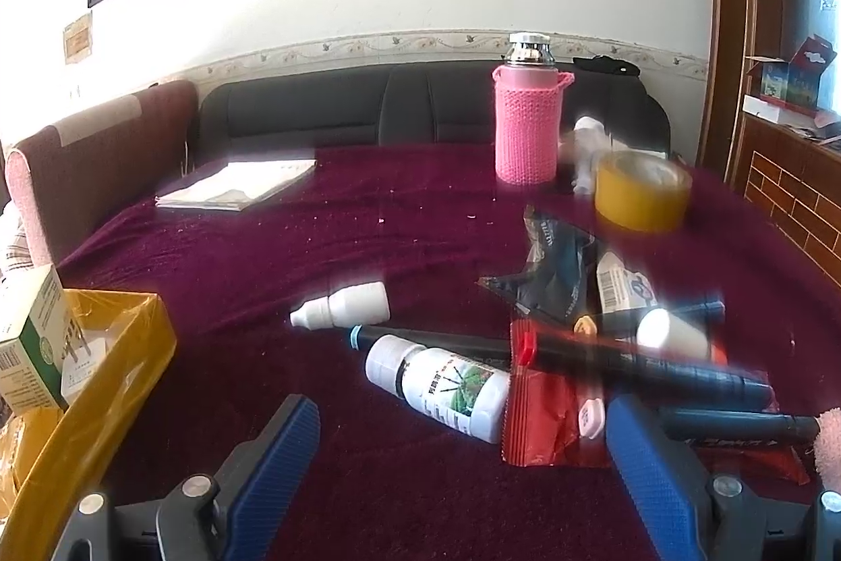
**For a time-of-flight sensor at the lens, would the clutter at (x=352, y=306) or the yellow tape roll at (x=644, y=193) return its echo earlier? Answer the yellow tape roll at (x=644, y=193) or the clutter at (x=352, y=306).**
The clutter.

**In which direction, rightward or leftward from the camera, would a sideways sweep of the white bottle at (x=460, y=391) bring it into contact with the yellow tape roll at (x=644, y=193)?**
Rightward.

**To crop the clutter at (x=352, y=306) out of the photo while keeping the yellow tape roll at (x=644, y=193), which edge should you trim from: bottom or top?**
Bottom.

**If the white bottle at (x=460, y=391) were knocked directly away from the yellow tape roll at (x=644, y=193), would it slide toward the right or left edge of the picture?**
Left.

